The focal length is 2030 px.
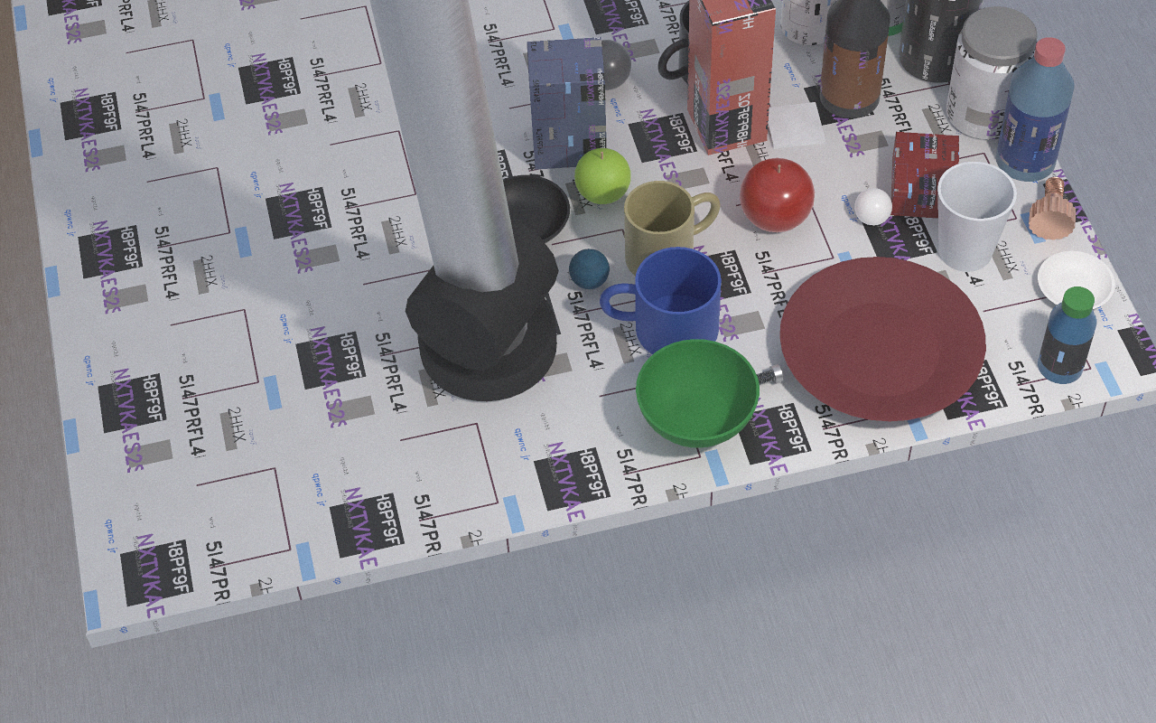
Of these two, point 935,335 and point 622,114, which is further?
point 622,114

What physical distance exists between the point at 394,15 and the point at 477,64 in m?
0.109

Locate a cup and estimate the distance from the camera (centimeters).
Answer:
(973, 213), 215.4 centimeters

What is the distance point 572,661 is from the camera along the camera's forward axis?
2.585 m

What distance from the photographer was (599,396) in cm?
206.5

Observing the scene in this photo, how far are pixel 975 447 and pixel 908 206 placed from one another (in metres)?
0.671

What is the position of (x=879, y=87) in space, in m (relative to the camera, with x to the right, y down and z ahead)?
(0.336, -0.306, 2.261)

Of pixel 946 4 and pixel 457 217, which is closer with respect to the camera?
pixel 457 217

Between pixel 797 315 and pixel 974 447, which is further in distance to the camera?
pixel 974 447

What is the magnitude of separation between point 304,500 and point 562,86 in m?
0.516

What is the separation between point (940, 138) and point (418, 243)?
1.895ft

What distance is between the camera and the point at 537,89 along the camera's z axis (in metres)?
2.144

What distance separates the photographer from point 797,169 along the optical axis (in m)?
2.145

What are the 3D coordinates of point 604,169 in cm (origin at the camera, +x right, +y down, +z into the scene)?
(2.9, -20.6, 217.3)

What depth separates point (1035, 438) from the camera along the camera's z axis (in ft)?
9.066

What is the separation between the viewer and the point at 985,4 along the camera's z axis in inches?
128.17

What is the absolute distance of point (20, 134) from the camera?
10.337 feet

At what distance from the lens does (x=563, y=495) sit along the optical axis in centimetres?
199.6
